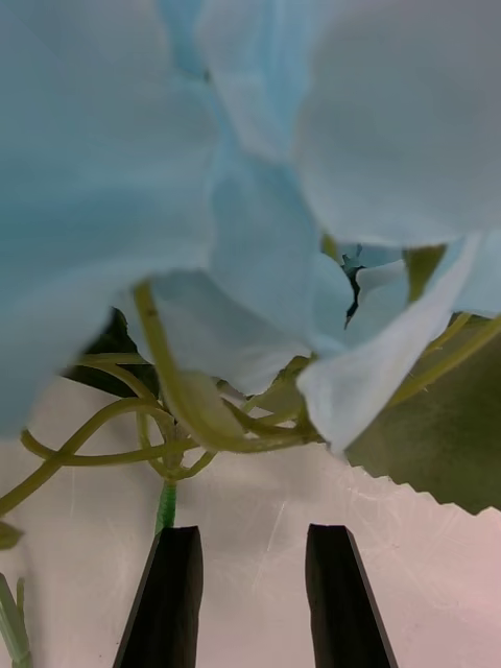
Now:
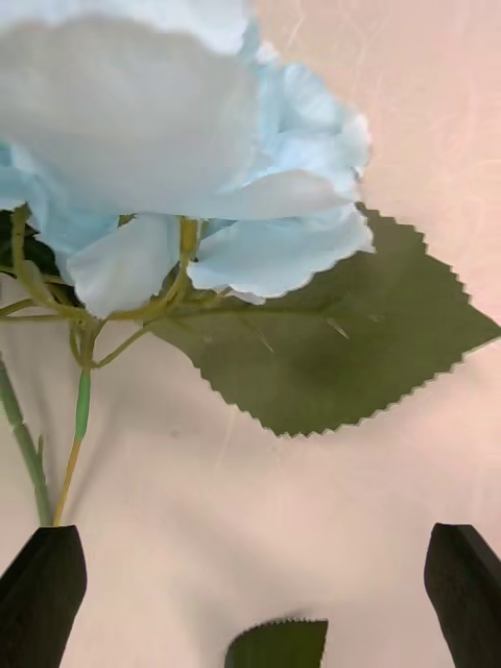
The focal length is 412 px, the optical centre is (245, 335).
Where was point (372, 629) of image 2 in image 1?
out of view
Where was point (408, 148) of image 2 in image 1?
out of view
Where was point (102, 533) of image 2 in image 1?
out of view
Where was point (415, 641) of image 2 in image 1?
out of view
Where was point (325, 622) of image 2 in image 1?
out of view
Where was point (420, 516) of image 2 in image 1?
out of view
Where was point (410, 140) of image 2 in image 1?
out of view
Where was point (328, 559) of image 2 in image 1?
out of view
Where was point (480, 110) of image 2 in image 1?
out of view
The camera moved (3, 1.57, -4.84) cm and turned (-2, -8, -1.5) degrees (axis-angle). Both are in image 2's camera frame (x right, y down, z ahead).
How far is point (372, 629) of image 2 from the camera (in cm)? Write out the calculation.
Same point in image 1: out of view, so can't triangulate
Depth by eye ≈ 18.0 cm
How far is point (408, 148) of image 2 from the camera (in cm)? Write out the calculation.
Same point in image 1: out of view, so can't triangulate
Depth by eye ≈ 13.1 cm
